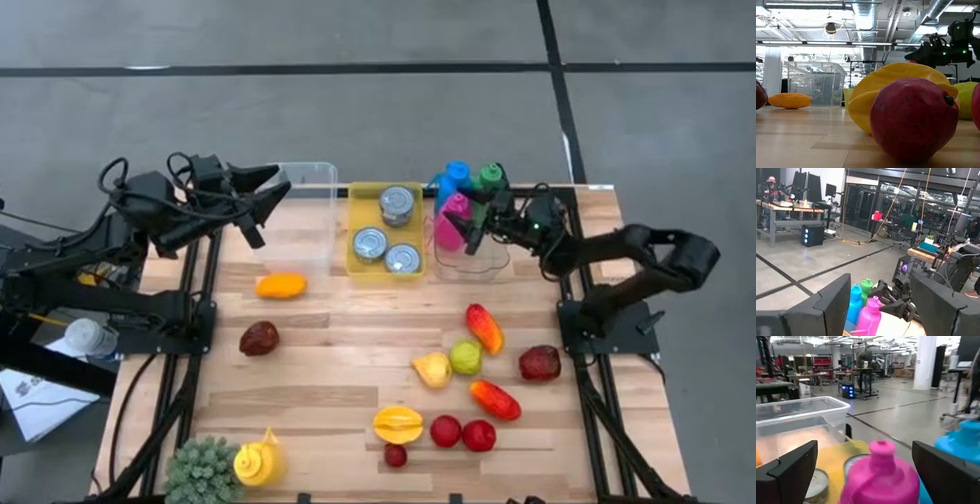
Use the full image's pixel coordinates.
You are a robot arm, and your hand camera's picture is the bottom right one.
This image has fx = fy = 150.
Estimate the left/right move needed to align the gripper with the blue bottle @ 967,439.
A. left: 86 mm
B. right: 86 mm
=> B.
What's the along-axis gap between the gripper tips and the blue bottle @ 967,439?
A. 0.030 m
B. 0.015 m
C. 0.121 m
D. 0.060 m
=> B.
